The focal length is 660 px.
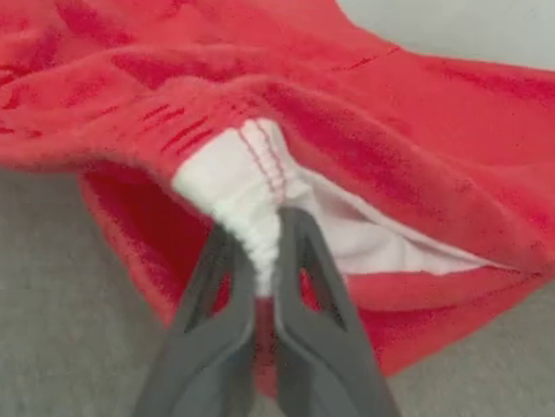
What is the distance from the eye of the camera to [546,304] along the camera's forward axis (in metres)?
0.255

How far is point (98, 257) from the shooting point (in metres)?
0.175

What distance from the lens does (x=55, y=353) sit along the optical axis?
0.506 feet

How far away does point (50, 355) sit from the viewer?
0.153 m

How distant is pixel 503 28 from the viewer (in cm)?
63.4

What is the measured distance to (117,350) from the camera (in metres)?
0.161

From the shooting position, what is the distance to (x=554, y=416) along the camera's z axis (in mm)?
219
